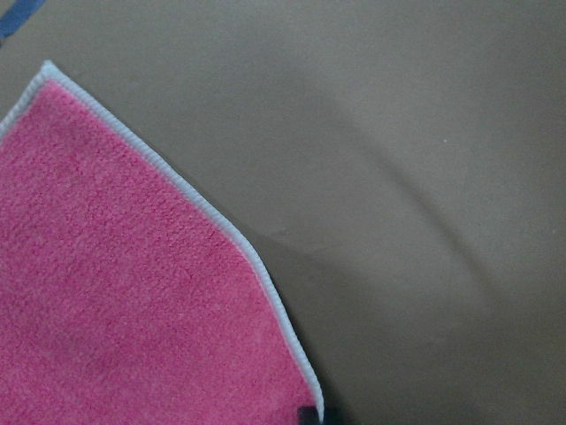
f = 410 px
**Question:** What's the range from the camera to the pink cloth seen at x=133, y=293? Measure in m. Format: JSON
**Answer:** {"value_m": 0.209}

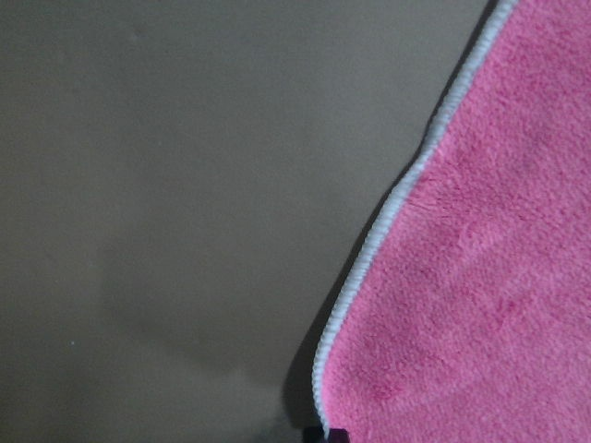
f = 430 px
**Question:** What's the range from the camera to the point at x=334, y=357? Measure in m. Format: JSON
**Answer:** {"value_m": 0.166}

